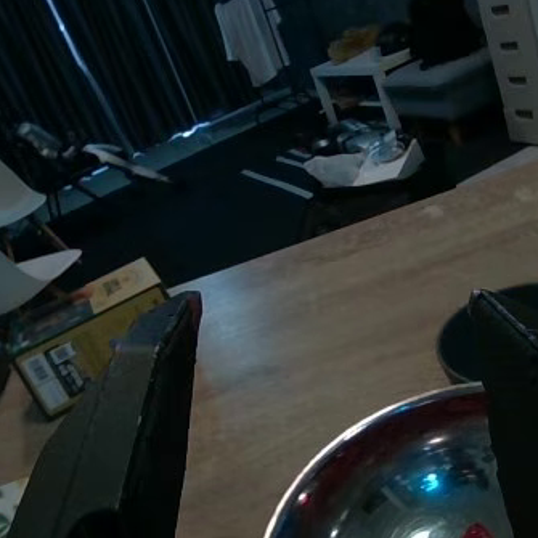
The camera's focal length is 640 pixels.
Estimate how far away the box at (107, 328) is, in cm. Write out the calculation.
Real size ≈ 13.1 cm
Opposite edges: (21, 378), (166, 295)
Apparent size = √((166 - 21)² + (378 - 295)²) = 167 px
Distance from the camera = focal length · real size / apparent size = 640 · 13.1 / 167 = 50.2 cm
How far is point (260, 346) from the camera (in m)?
0.51
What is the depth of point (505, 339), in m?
0.09
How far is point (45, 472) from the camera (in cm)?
6.8
